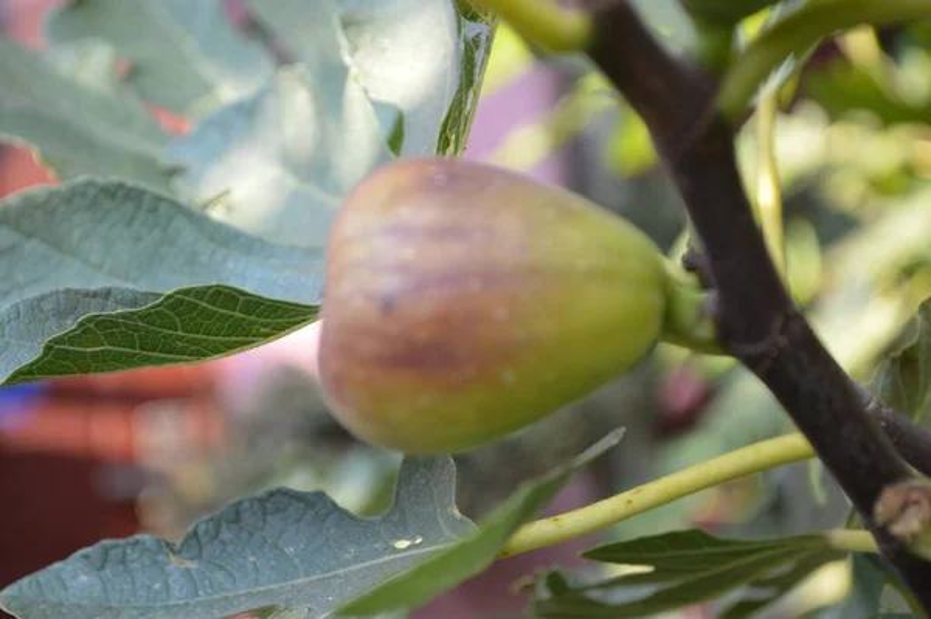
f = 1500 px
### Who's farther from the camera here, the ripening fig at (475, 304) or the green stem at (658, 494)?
green stem

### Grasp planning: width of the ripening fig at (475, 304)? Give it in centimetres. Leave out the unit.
4.6

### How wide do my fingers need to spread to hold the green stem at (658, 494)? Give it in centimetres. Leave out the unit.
0.4

